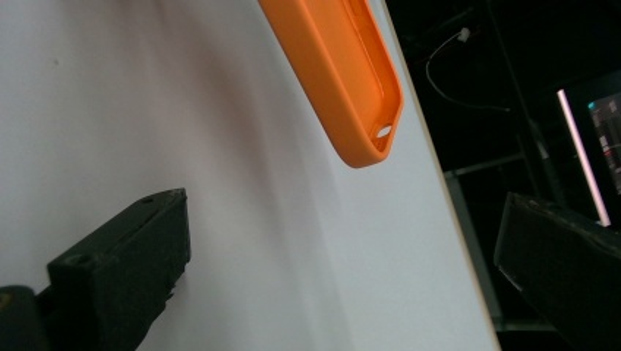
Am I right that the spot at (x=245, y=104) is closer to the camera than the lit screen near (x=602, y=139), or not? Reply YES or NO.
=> YES
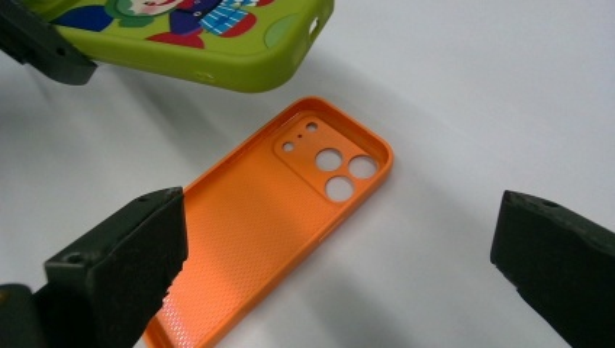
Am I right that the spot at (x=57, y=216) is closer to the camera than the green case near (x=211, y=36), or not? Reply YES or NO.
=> NO
